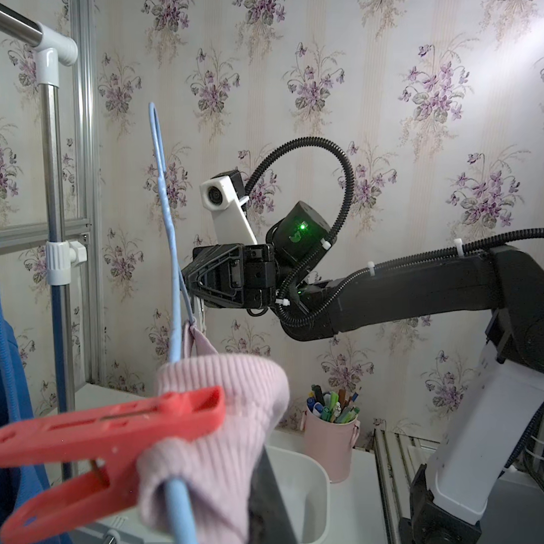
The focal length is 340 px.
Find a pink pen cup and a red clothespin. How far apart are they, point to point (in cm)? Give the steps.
Pink pen cup: pixel (328, 439), depth: about 60.7 cm
Red clothespin: pixel (110, 433), depth: about 7.5 cm
Gap in the image plane: about 32.4 cm
Depth gap = 60.7 - 7.5 = 53.2 cm
Straight-line distance = sqrt(gap in the image plane^2 + depth gap^2) = sqrt(32.4^2 + 53.2^2) = 62.3 cm
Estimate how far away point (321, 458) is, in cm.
61.8
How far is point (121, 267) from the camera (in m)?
0.879
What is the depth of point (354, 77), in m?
0.672
